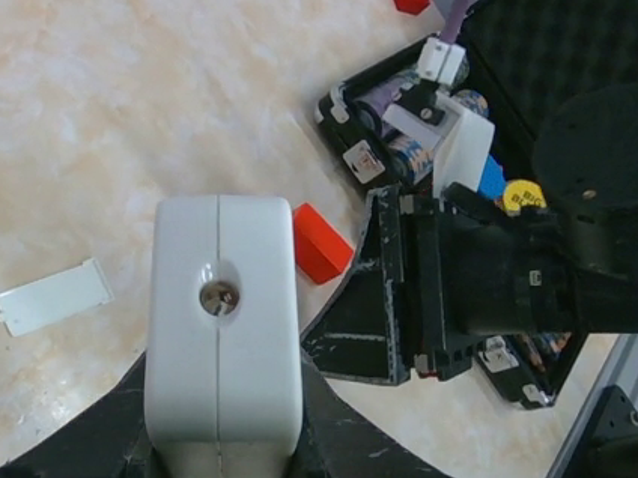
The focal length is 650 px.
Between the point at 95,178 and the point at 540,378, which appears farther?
the point at 540,378

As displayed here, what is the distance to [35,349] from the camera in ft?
1.03

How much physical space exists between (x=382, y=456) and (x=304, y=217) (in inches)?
14.41

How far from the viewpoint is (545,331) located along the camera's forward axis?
1.045 feet

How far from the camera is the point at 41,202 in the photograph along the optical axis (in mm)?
349

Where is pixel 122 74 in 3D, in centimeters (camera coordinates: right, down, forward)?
(-13.1, -10.9, 42.3)

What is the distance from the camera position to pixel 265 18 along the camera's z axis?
545 millimetres

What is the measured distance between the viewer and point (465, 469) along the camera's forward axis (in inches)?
19.28

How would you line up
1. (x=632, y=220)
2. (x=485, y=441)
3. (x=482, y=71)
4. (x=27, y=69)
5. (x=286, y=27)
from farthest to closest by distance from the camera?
(x=482, y=71) → (x=286, y=27) → (x=485, y=441) → (x=27, y=69) → (x=632, y=220)

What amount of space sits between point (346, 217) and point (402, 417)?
15.6cm

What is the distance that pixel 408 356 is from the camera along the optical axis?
1.109ft

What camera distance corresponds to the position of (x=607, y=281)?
0.29m

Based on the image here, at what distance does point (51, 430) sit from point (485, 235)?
0.23m

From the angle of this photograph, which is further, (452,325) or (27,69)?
(27,69)

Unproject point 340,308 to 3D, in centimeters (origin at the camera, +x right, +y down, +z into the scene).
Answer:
(1.1, 3.8, 35.8)

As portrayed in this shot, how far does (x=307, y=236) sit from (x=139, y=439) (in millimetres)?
358

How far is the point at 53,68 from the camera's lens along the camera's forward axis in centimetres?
38.9

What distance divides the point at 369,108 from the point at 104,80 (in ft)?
0.66

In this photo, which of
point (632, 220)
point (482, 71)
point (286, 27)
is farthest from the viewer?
point (482, 71)

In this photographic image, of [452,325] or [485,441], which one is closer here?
[452,325]

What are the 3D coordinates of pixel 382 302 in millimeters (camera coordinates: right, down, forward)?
(32, 33, 340)

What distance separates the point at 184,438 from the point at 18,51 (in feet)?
1.20

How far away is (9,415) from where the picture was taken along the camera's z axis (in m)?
0.29
